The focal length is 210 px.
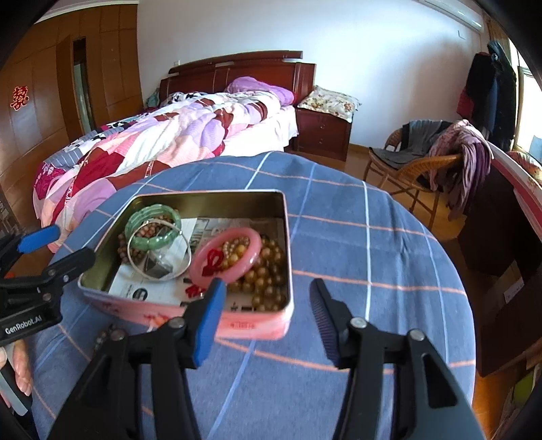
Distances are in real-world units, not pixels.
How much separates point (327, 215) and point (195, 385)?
0.786ft

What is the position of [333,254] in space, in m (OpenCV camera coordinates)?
(0.075, 0.025, 0.215)

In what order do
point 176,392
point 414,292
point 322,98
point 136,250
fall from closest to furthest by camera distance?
point 176,392
point 414,292
point 136,250
point 322,98

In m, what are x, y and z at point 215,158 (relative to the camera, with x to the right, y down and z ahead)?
(-0.093, -0.138, 0.372)

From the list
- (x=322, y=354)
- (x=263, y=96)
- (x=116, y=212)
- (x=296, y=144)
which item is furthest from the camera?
(x=296, y=144)

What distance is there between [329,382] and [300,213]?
20.2 cm

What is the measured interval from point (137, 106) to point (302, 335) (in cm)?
372.6

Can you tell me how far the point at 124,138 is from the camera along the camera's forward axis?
667 mm

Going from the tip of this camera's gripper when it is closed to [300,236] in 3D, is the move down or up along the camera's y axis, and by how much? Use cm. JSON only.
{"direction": "up", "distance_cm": 3.1}

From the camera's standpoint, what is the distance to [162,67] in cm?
200.6

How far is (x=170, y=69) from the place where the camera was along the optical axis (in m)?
1.938

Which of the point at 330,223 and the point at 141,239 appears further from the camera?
the point at 330,223

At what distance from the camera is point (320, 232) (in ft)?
0.788

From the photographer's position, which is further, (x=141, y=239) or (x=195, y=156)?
(x=195, y=156)

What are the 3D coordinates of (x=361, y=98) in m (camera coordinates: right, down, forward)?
(0.976, -1.339, 1.613)

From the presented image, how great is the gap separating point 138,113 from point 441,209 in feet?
13.257

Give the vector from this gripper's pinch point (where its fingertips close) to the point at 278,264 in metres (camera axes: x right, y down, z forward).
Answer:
(0.011, -0.007, 0.050)

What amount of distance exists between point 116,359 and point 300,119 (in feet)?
6.596

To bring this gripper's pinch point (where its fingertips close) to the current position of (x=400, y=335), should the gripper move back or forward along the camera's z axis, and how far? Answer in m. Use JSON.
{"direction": "back", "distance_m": 0.063}

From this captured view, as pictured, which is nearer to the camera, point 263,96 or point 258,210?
point 258,210

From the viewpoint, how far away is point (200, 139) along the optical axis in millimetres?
702

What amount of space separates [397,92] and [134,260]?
2.367 m

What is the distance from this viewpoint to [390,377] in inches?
4.36

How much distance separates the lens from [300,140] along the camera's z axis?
1838 millimetres

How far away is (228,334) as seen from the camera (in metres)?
0.146

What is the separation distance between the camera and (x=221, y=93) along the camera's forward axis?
1.526 m

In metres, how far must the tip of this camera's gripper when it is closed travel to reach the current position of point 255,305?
0.047
